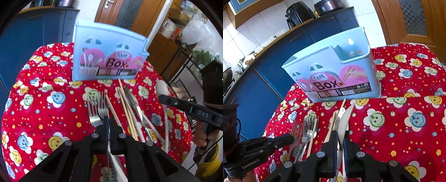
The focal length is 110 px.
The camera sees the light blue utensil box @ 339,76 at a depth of 194 millimeters.
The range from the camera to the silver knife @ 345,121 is 105 millimeters.
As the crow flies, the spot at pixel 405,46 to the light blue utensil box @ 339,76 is 289 millimeters.
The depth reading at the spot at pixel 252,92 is 510 millimeters.
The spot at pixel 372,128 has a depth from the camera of 164 millimeters.
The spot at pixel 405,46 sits 289 millimeters from the camera.
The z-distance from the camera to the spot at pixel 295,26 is 885 millimeters.
